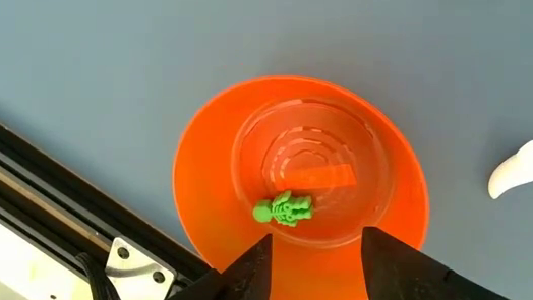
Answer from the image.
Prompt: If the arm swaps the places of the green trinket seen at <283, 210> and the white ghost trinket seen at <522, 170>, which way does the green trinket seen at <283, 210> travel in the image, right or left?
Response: right

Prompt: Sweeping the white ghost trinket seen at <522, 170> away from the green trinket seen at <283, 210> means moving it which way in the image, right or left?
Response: right

